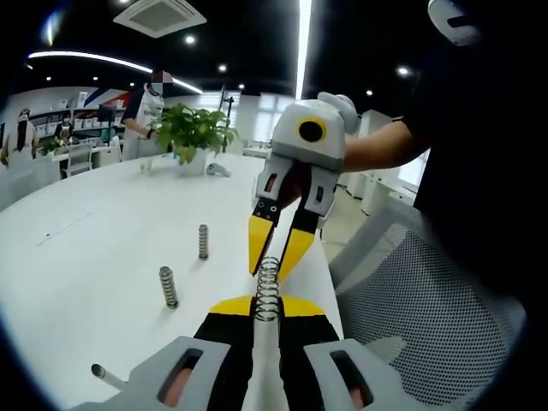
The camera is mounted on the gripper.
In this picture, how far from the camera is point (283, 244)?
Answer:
358 mm.
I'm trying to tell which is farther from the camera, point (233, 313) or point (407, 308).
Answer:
Point (407, 308).
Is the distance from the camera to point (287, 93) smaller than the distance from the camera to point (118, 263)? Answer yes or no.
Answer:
No.
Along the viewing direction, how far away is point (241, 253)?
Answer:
308 mm.
